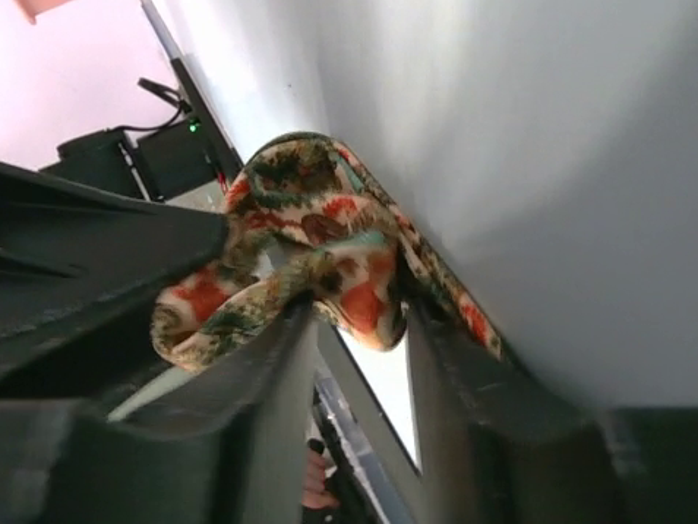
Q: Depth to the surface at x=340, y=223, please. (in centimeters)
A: 15.5
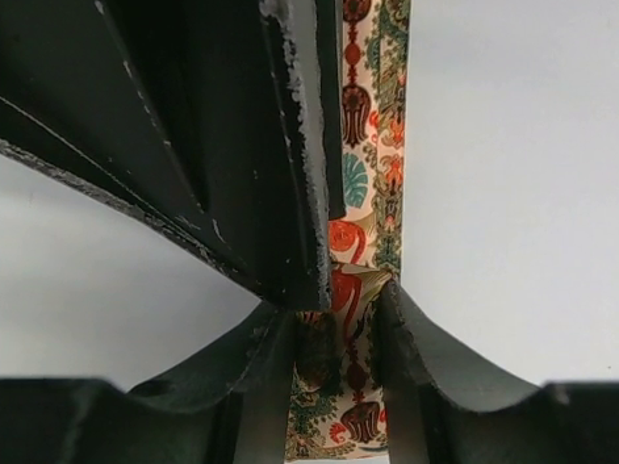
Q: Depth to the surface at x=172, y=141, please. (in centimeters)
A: 8.4
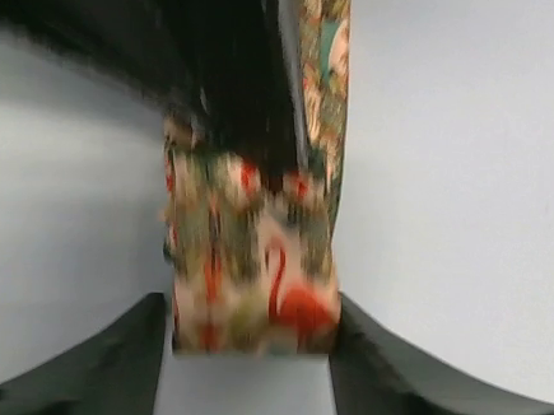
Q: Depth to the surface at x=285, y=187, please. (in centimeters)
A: 11.8
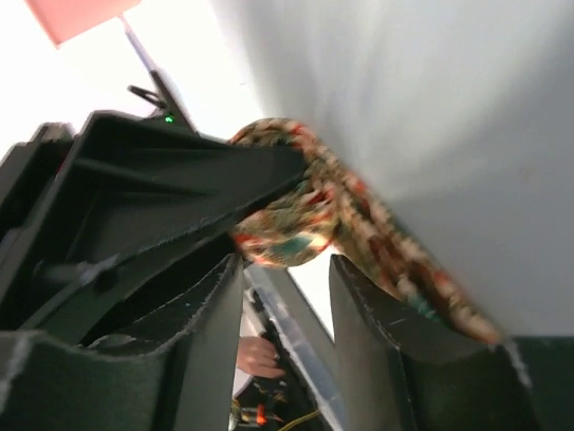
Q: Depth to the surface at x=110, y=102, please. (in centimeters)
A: 80.5
